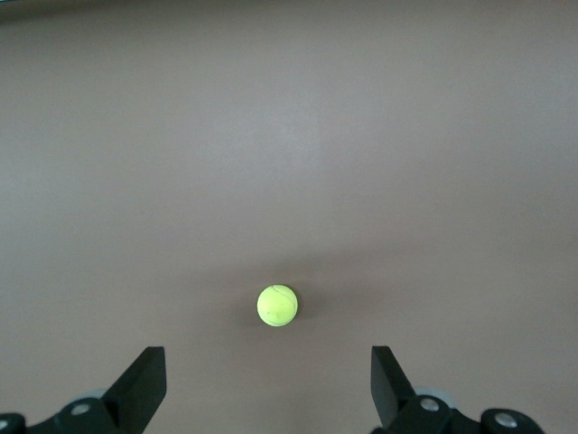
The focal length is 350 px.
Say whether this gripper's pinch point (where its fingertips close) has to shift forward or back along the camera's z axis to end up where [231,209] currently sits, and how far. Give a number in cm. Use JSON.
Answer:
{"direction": "forward", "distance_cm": 40.6}

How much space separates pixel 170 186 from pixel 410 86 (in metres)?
0.41

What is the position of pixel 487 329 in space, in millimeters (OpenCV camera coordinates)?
(331, 184, 587)

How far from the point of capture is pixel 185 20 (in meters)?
0.53

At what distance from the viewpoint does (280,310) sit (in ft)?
1.82

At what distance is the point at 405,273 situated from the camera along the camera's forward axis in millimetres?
580

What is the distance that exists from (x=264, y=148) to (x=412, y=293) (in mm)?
341

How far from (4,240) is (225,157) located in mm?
396

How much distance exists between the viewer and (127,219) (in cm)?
57.3

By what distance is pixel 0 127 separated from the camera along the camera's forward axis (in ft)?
1.82

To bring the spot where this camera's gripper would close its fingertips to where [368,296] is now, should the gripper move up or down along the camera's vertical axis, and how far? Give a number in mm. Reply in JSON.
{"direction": "down", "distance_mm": 64}

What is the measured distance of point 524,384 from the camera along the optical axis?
0.60m

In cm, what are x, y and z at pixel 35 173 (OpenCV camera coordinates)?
(-41.7, -7.8, 56.4)

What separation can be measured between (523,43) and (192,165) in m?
0.54

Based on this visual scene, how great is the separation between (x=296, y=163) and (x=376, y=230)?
169mm

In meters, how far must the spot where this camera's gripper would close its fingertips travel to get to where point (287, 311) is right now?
0.40

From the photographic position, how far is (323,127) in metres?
0.55

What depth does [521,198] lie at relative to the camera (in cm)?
56.0

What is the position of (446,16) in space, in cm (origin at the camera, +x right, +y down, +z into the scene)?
(23.4, -30.9, 52.5)

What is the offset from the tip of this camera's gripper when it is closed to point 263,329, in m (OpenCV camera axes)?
(-0.038, 0.123, 0.431)

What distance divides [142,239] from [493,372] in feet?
2.09

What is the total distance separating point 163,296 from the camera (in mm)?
588
